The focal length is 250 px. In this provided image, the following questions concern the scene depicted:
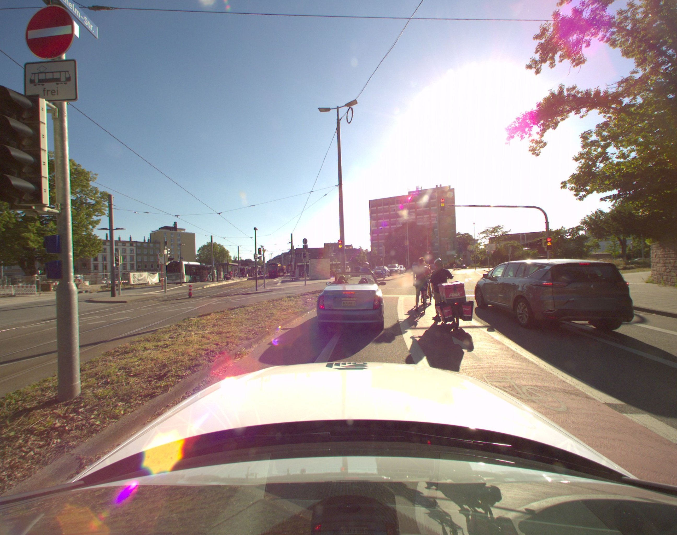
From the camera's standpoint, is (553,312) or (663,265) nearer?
(553,312)

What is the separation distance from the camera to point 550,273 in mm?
5632

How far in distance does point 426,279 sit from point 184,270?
35.1 meters

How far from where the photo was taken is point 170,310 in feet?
35.1

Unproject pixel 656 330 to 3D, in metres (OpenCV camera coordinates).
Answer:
(7.06, 1.43, 5.70)

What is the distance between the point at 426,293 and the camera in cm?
876

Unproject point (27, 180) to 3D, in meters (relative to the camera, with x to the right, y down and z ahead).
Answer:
(-3.41, -0.92, 2.74)

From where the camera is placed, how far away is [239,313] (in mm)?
8106

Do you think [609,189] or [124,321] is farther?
[609,189]

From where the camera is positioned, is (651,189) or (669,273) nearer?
(651,189)

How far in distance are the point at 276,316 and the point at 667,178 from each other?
58.3 ft

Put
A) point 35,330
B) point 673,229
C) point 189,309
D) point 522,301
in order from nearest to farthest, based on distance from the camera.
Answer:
point 522,301
point 35,330
point 189,309
point 673,229

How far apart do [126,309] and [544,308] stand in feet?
51.8

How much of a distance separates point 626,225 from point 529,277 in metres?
13.1

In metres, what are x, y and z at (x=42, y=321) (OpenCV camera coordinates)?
(-11.13, 2.02, 9.37)

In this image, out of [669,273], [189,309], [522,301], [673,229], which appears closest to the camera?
[522,301]

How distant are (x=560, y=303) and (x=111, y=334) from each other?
429 inches

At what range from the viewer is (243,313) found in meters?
7.98

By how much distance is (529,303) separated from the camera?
5.92m

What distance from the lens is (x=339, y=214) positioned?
16.6m

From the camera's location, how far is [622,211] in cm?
1396

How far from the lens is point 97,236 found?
136 ft

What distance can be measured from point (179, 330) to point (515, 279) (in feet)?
27.9
